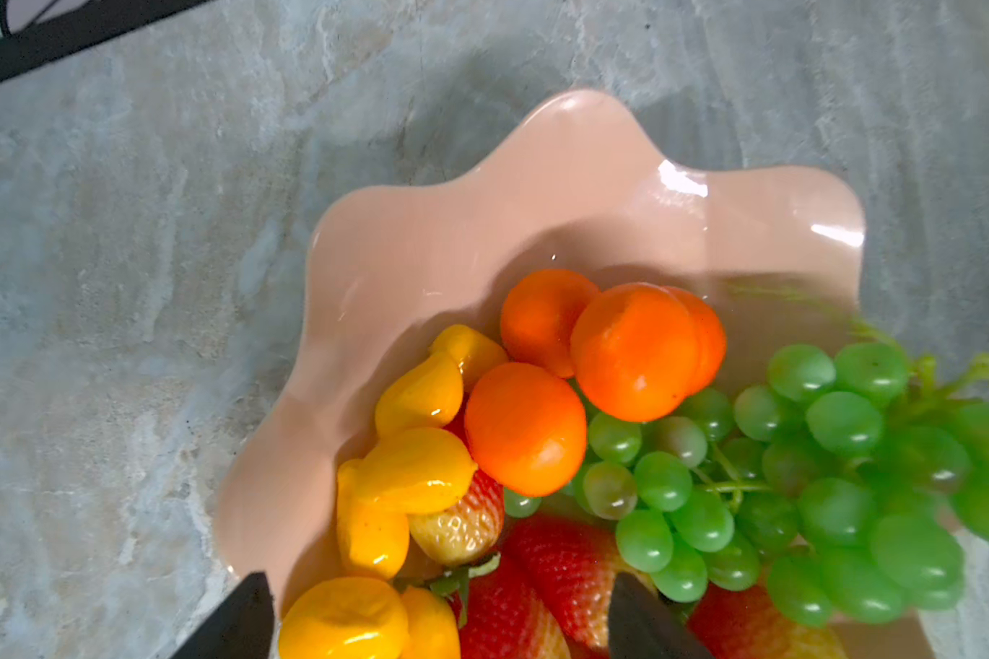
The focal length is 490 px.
- the longer yellow fruit seen at <342, 640> gripper-relative location: 29 mm left; 59 mm down; 27 mm forward
- sideways and up-down TCP shift to the shell-shaped peach-pink fruit bowl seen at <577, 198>: 55 mm right; 39 mm up
- the tangerine seen at <525, 411> lateral offset from jaws: 29 mm right
